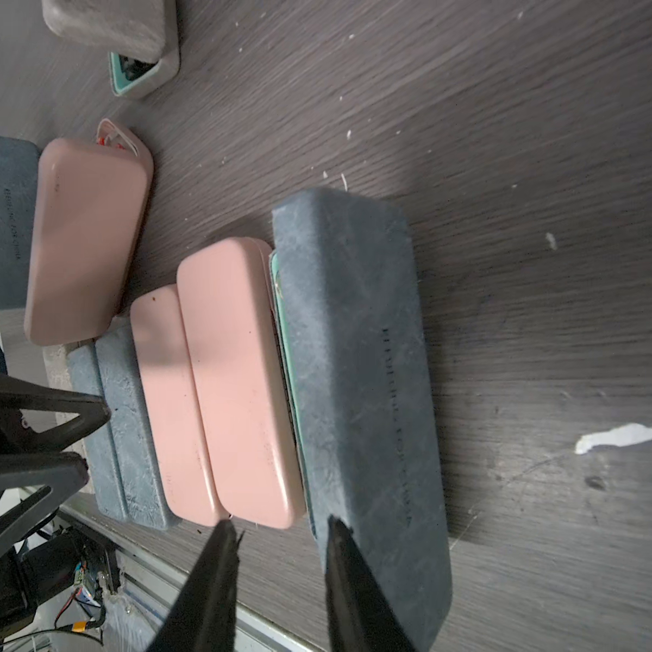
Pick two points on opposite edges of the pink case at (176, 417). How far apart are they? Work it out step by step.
Physical size ≈ 16.3 cm
Edges: (148, 293), (201, 524)
Size in the image = √((201 - 148)² + (524 - 293)²) = 237 px
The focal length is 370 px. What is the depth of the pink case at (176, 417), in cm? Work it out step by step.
Distance from the camera = focal length × physical size / size in the image = 370 × 16.3 / 237 = 25.4 cm
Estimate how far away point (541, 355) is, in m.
0.145
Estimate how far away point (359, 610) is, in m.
0.065
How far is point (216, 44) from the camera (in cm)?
23.7
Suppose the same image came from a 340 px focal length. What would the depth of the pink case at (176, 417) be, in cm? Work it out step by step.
Distance from the camera = focal length × physical size / size in the image = 340 × 16.3 / 237 = 23.4 cm
